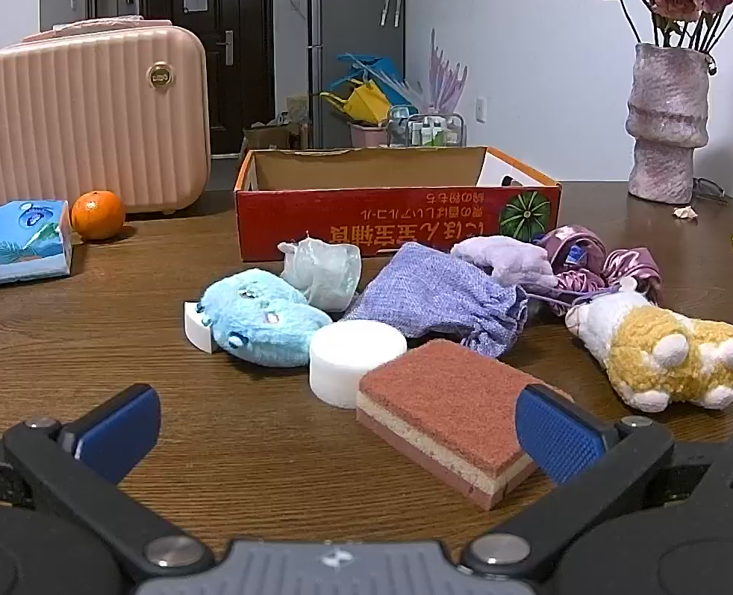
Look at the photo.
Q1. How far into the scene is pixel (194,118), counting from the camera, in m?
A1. 0.617 m.

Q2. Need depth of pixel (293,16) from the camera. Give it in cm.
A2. 439.0 cm.

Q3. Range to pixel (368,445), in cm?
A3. 29.4 cm.

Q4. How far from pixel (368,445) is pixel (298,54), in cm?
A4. 482.9 cm.

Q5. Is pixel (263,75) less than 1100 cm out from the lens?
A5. Yes.

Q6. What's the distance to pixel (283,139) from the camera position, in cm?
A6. 428.7 cm.

